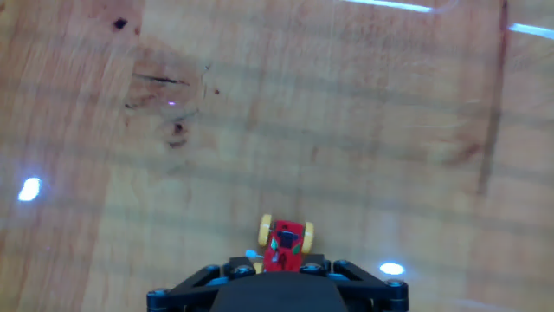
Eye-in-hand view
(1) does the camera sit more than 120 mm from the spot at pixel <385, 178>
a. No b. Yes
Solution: b
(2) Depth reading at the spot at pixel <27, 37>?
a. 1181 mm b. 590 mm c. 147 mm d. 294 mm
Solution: d
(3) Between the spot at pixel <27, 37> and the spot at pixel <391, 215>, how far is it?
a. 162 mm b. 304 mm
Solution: b
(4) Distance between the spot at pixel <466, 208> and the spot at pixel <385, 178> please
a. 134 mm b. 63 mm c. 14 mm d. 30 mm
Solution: b
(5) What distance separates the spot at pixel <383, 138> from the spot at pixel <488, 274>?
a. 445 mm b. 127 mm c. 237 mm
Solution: b
